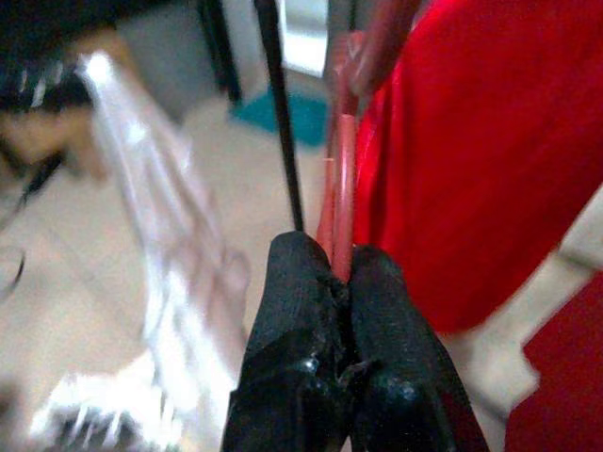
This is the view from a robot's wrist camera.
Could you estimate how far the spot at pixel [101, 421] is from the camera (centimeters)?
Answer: 75 centimeters
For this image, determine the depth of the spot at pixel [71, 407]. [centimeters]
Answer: 77 centimeters
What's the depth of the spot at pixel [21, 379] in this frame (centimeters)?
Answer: 83 centimeters
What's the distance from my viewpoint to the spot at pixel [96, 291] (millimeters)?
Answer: 966 millimeters
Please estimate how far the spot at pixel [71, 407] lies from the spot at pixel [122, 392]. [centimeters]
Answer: 11 centimeters
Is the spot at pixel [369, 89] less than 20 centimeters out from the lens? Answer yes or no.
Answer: yes
